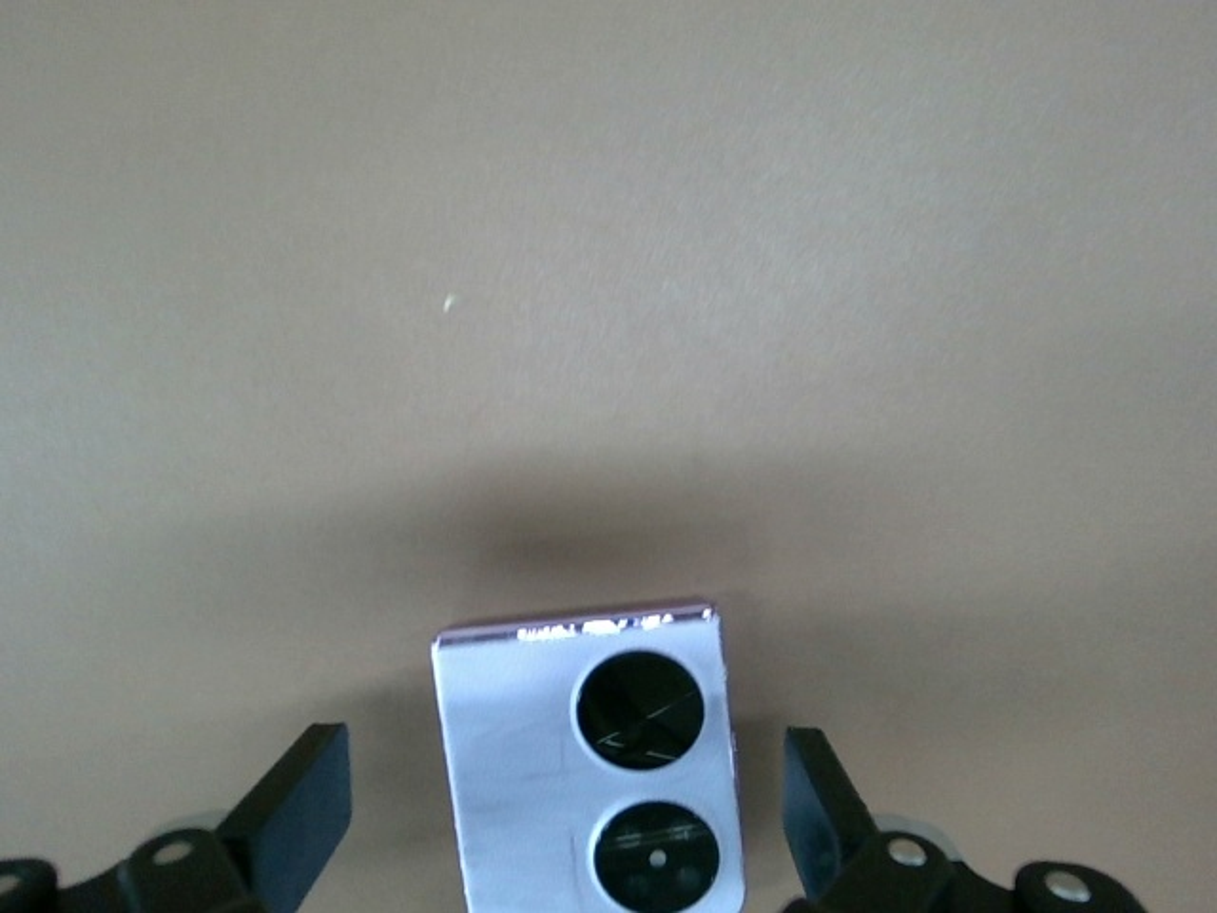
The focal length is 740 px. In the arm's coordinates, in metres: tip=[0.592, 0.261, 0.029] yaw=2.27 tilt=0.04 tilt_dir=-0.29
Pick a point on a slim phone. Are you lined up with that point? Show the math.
Slim phone: pixel (590, 750)
Going straight down, the gripper lands at: (576, 703)
Gap right in the image ~ 0.003 m
Gap up in the image ~ -0.012 m
Image right, in the arm's axes = (cos(yaw), sin(yaw)) = (cos(2.27), sin(2.27)) = (-0.644, 0.765)
Image up, in the arm's axes = (-sin(yaw), cos(yaw)) = (-0.765, -0.644)
Move = gap right * image right + gap up * image up = 0.003 * (-0.644, 0.765) + (-0.012) * (-0.765, -0.644) = (0.007, 0.010) m
Target = tip + move = (0.592, 0.261) + (0.007, 0.010) = (0.599, 0.271) m
Length of the move = sqrt(0.007**2 + 0.010**2) = 0.012 m
Lined up (within 0.02 m)? 0.012 < 0.02, so yes
